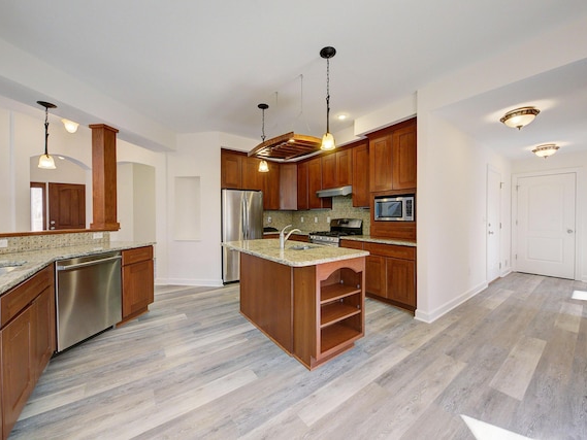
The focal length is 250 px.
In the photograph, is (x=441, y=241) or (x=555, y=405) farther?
(x=441, y=241)

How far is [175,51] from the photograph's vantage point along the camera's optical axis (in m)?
2.25

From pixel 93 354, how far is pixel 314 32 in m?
3.43

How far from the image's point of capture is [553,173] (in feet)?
15.7

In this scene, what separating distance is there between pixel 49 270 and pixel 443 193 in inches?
165

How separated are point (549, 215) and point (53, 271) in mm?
7683

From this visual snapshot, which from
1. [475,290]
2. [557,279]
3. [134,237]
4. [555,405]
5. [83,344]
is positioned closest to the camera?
[555,405]

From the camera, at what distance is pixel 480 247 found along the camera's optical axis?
4.03 m

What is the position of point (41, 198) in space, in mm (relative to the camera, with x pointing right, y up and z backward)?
(-5890, 507, -5775)

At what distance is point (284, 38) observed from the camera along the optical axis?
2.08 metres

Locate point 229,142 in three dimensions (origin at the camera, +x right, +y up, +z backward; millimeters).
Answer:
(-1180, 1428, -4546)

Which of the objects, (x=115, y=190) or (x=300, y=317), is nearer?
(x=300, y=317)

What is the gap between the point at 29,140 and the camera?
4151 mm

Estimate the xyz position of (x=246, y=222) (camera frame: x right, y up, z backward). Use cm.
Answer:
(-91, -4, -473)

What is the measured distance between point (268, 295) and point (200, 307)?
4.50 feet

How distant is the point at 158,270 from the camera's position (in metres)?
4.62

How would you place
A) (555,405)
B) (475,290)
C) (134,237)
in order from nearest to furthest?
(555,405), (475,290), (134,237)

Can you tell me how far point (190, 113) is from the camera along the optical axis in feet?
11.9

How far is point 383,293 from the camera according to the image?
345cm

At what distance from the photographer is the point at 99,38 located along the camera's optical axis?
2076 millimetres

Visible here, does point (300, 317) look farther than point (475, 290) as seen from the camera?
No

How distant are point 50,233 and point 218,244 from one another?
2214 millimetres

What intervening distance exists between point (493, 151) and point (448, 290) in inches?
117
